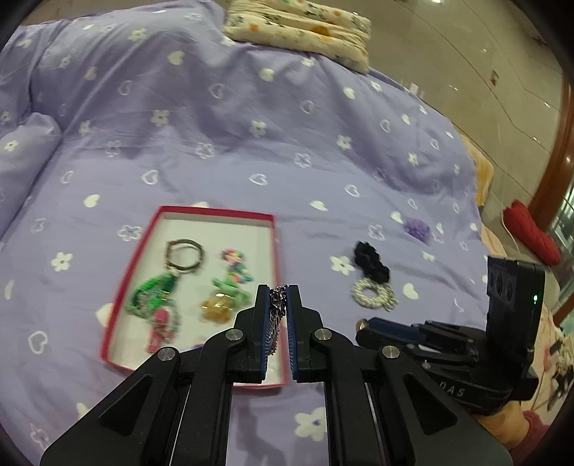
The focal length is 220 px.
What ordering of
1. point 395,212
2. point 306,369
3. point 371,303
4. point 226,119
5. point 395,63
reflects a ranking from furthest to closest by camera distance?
point 395,63, point 395,212, point 226,119, point 371,303, point 306,369

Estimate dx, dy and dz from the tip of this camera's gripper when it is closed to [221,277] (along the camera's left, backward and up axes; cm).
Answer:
(8.0, -18.2, -2.6)

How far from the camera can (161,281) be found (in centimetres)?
27.3

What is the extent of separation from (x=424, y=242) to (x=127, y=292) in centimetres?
61.9

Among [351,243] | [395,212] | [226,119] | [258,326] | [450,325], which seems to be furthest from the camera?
[395,212]

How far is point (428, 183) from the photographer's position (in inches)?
23.85

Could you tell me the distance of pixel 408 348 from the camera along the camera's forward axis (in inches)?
5.13

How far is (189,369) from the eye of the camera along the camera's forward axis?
0.203 feet

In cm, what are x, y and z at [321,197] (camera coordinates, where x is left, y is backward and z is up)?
(-10.0, -49.0, 8.7)

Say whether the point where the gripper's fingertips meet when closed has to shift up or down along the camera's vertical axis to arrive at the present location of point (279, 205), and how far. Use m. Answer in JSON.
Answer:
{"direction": "up", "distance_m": 0.096}

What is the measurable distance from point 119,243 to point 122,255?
2.7 centimetres

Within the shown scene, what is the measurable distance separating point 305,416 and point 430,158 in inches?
30.93

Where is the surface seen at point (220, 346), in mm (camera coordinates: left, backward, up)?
(20, -71, -40)

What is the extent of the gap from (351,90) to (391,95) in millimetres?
188

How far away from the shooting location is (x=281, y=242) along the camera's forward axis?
1.279 ft

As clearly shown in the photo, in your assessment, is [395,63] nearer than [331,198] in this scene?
No

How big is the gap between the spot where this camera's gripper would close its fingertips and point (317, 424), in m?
0.163

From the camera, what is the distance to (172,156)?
1.415ft

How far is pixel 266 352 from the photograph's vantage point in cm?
7.5

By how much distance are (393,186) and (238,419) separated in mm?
684

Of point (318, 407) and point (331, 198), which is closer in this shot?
point (318, 407)

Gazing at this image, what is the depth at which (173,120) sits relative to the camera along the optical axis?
16.66 inches

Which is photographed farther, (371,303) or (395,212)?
(395,212)

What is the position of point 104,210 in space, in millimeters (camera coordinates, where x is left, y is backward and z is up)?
(334, -331, 50)

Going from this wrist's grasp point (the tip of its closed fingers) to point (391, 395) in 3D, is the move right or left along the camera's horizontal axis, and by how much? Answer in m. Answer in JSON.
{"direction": "right", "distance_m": 0.034}

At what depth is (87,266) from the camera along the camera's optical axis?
25.0cm

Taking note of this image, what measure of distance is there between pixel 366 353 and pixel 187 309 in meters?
0.251
